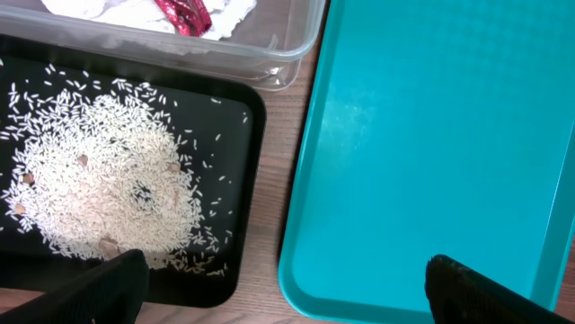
**Work out how far left or right the crinkled red wrapper at pixel (184, 14) is from the claw. Measure in centimetres. A rough figure will do.**
left by 8

**How far should I advance the hand so its fingertips are level with the crinkled red wrapper at pixel (184, 14) in centimetres? A rough figure will do. Digits only.**
18

**What's the straight-line gap from fingertip to the black tray at pixel (235, 262) in centimetres? A rough figure will do. Digits only.**
19

